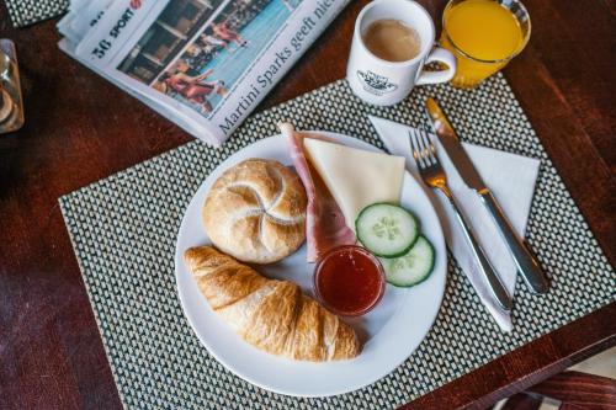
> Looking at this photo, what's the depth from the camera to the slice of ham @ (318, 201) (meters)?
0.913 m.
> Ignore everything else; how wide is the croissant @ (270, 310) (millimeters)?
64 mm.
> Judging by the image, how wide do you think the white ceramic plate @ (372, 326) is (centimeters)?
24.2 cm.
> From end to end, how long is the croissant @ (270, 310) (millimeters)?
176 mm.
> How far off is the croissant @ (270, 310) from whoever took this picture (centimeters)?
85.7 cm.
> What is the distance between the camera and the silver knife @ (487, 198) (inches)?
36.3 in.
